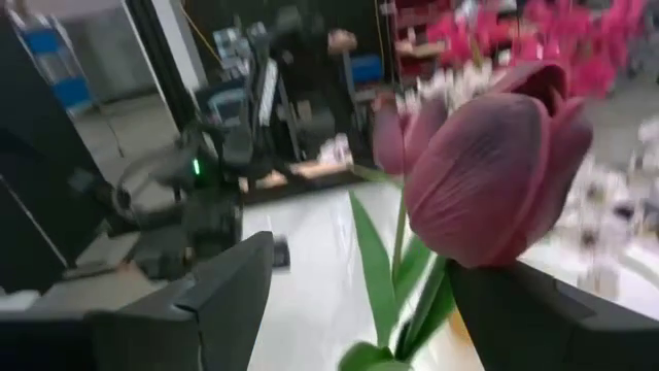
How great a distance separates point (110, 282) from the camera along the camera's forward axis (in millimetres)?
2066

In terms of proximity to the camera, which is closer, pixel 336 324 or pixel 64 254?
pixel 336 324

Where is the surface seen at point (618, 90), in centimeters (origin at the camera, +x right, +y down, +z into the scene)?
(275.5, -93.0, 315.6)

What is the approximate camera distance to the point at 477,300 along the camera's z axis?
87mm

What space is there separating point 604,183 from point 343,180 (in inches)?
23.91

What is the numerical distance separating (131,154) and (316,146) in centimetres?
237.5

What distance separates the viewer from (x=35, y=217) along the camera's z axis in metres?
2.154

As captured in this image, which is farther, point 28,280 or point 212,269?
point 28,280

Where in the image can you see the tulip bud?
(484,215)

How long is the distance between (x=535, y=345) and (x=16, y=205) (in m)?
2.837

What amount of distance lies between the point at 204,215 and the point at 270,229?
0.328m

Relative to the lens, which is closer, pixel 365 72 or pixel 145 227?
pixel 145 227

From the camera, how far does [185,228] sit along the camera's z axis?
14.94 inches

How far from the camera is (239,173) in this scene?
0.467 meters

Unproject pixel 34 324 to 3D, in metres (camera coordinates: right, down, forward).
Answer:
(-0.031, 0.014, 0.034)

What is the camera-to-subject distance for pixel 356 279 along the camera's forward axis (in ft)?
1.728

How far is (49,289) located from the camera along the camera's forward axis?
84.76 inches

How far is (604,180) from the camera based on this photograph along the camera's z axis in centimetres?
20.4
